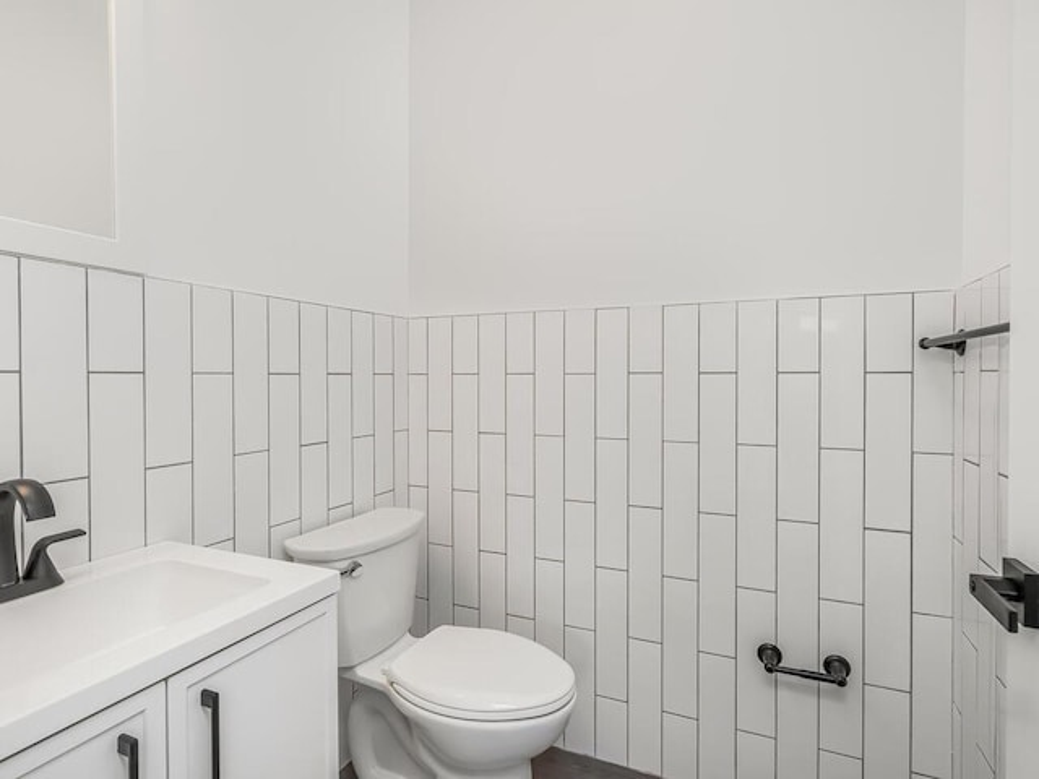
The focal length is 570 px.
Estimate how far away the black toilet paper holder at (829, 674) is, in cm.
142.8
